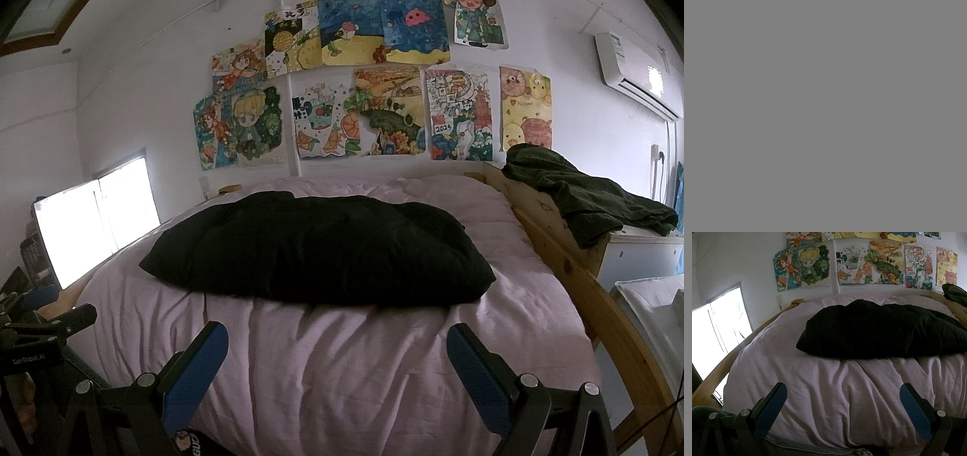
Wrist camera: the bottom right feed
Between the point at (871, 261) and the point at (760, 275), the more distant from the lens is the point at (760, 275).
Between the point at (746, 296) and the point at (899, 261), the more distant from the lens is the point at (746, 296).
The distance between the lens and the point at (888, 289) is 86.1 cm.
